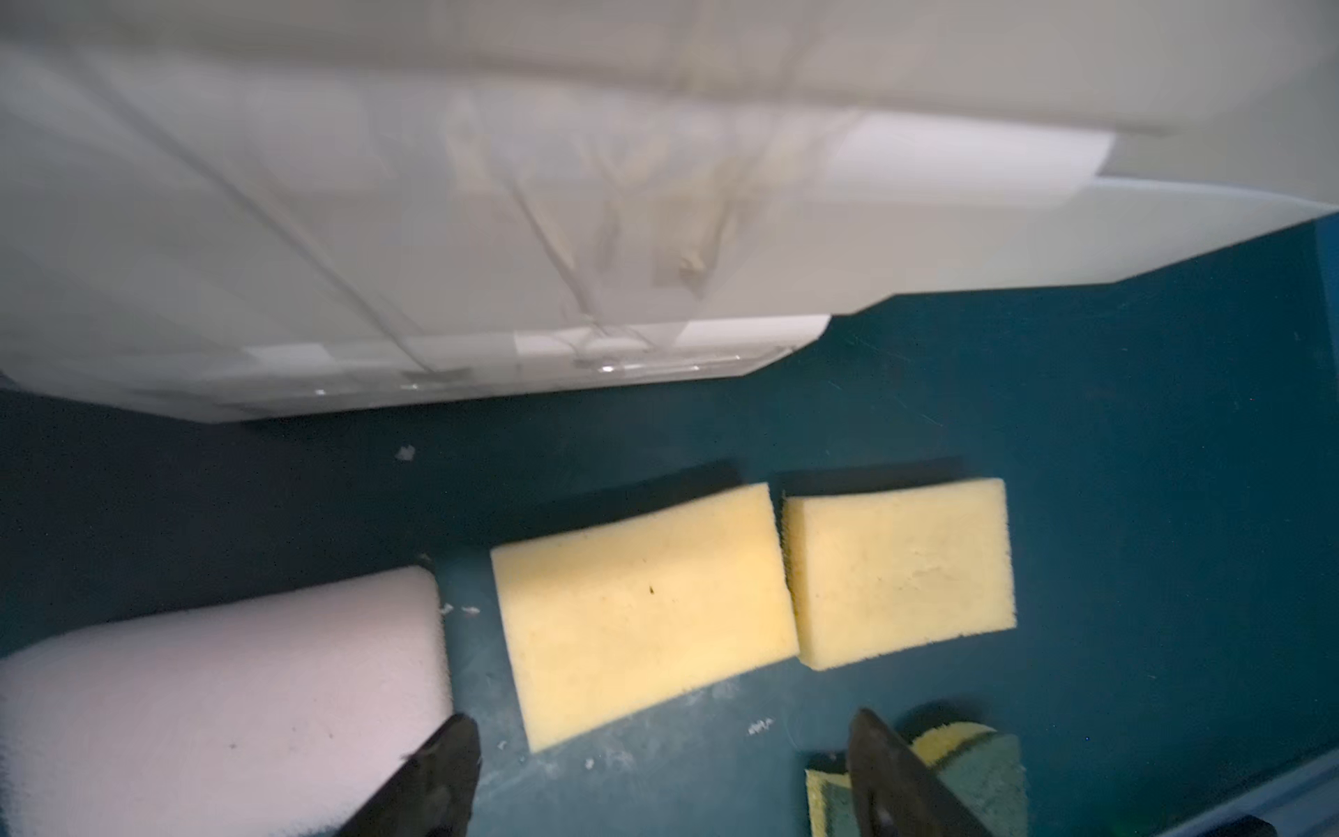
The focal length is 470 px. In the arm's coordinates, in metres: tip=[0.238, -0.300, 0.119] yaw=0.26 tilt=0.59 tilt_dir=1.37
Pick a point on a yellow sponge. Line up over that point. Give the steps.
Yellow sponge: at (899, 565)
Going straight down, the gripper lands at: (597, 610)
Error right in the image ≈ 0.137 m
Error up in the image ≈ 0.009 m
Image right, in the arm's axes = (cos(yaw), sin(yaw)) = (cos(0.26), sin(0.26)) = (0.966, 0.257)
Image up, in the arm's axes = (-sin(yaw), cos(yaw)) = (-0.257, 0.966)
Move = error right × image right + error up × image up = 0.137 × (0.966, 0.257) + 0.009 × (-0.257, 0.966) = (0.130, 0.044) m
New position = tip + move = (0.238, -0.300) + (0.130, 0.044) = (0.368, -0.256) m
Length of the move = √(0.130² + 0.044²) = 0.137 m
Lined up before moving (within 0.02 m)? 0.137 ≥ 0.02, so no
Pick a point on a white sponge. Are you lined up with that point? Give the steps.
White sponge: at (234, 719)
Going straight down, the gripper lands at: (597, 610)
Error right in the image ≈ -0.112 m
Error up in the image ≈ -0.022 m
Image right, in the arm's axes = (cos(yaw), sin(yaw)) = (cos(0.26), sin(0.26)) = (0.966, 0.257)
Image up, in the arm's axes = (-sin(yaw), cos(yaw)) = (-0.257, 0.966)
Move = error right × image right + error up × image up = -0.112 × (0.966, 0.257) + (-0.022) × (-0.257, 0.966) = (-0.103, -0.050) m
New position = tip + move = (0.238, -0.300) + (-0.103, -0.050) = (0.135, -0.350) m
Length of the move = √((-0.103)² + (-0.050)²) = 0.114 m
Lined up (within 0.02 m)? 0.114 ≥ 0.02, so no
